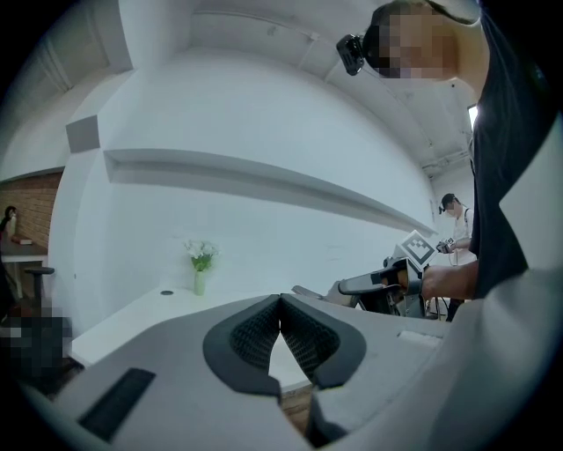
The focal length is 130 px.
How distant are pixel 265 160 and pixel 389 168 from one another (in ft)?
5.156

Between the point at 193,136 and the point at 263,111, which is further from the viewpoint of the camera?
the point at 263,111

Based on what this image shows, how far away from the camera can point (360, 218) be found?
118.2cm

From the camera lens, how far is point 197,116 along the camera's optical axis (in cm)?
61.7

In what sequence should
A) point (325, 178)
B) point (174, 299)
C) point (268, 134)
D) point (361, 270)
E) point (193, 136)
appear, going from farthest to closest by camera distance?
point (361, 270), point (325, 178), point (268, 134), point (193, 136), point (174, 299)

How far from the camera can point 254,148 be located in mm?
716

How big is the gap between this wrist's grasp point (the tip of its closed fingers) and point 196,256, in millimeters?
582

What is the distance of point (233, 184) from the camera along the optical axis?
2.657ft

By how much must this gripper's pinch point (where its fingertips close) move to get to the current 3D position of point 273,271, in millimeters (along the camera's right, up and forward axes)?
(-66, -245, 714)

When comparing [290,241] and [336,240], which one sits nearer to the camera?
[290,241]

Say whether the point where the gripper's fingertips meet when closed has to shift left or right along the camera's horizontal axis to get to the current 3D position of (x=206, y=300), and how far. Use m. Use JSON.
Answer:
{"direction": "left", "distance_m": 0.382}

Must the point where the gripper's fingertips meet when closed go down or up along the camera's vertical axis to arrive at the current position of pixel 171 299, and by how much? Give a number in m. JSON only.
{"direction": "down", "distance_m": 0.299}

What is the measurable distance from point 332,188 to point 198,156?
0.945m

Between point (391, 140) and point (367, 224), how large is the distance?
1.695 m

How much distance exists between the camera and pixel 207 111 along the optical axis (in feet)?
2.109

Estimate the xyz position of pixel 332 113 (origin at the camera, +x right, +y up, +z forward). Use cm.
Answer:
(51.9, 114.8, 107.3)

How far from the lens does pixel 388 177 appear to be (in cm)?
125.4

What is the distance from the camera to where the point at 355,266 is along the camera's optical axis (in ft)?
3.581

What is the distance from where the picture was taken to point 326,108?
105.2 centimetres

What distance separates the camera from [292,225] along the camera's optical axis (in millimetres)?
911

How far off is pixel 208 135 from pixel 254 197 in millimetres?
481

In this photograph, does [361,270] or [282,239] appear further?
[361,270]

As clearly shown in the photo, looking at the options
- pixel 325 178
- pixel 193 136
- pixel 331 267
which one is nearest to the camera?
pixel 193 136

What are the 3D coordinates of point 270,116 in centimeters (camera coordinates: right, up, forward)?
(-8.4, 77.8, 79.5)

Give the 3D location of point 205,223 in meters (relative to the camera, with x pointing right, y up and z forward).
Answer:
(-0.453, 0.011, 0.720)

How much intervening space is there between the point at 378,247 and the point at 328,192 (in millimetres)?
866

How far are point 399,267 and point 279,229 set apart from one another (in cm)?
73.0
